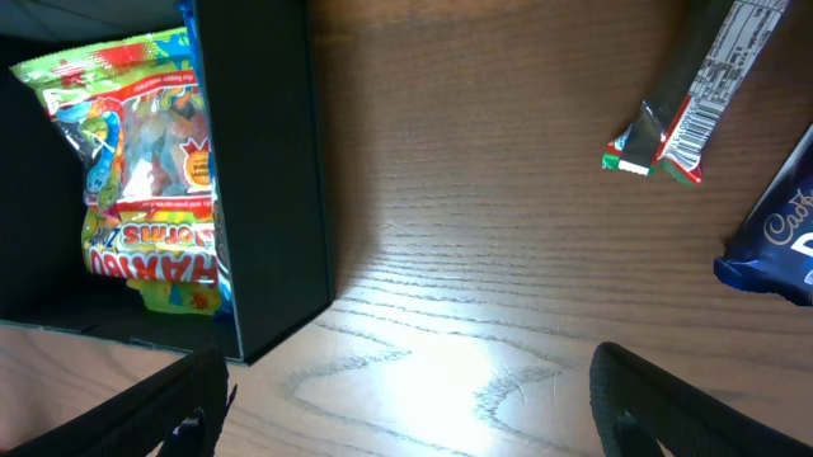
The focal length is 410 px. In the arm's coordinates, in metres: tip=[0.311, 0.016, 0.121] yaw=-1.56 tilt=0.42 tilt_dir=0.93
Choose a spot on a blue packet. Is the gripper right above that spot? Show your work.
Blue packet: pixel (764, 265)
Where the gripper would land: (488, 249)
Offset right in the image ≈ 0.112 m
Offset up in the image ≈ 0.006 m (as if seen from straight overhead; perspective puts the point's pixel below the landing spot)
Image right, in the arm's axes = (cos(yaw), sin(yaw)) = (cos(-1.56), sin(-1.56)) = (0.011, -1.000)
Image up, in the arm's axes = (-sin(yaw), cos(yaw)) = (1.000, 0.011)
Move = offset right × image right + offset up × image up = 0.112 × (0.011, -1.000) + 0.006 × (1.000, 0.011) = (0.007, -0.112) m
Goal = tip + move = (0.311, 0.016) + (0.007, -0.112) = (0.318, -0.096) m
Length of the move = √(0.007² + (-0.112)²) = 0.112 m
Lined up (within 0.02 m)? 0.112 ≥ 0.02, so no
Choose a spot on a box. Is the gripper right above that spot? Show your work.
Box: pixel (57, 298)
Where the gripper would land: (488, 249)
Offset right in the image ≈ -0.287 m
Offset up in the image ≈ -0.050 m
Image right, in the arm's axes = (cos(yaw), sin(yaw)) = (cos(-1.56), sin(-1.56)) = (0.011, -1.000)
Image up, in the arm's axes = (-sin(yaw), cos(yaw)) = (1.000, 0.011)
Move = offset right × image right + offset up × image up = -0.287 × (0.011, -1.000) + (-0.050) × (1.000, 0.011) = (-0.053, 0.286) m
Goal = tip + move = (0.311, 0.016) + (-0.053, 0.286) = (0.258, 0.302) m
Length of the move = √((-0.053)² + 0.286²) = 0.291 m
Lined up (within 0.02 m)? 0.291 ≥ 0.02, so no
